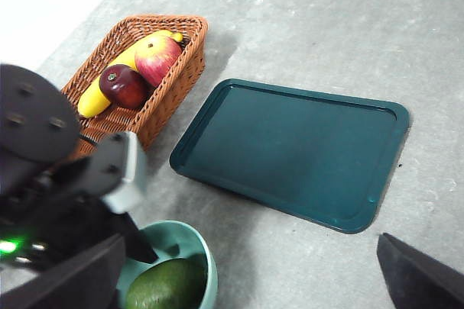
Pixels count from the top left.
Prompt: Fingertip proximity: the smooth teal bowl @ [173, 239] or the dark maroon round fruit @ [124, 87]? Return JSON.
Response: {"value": "smooth teal bowl"}

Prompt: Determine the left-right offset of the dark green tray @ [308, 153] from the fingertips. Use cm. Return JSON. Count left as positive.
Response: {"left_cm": -6.6}

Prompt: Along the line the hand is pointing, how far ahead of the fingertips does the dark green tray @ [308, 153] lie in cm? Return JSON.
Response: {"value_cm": 26.7}

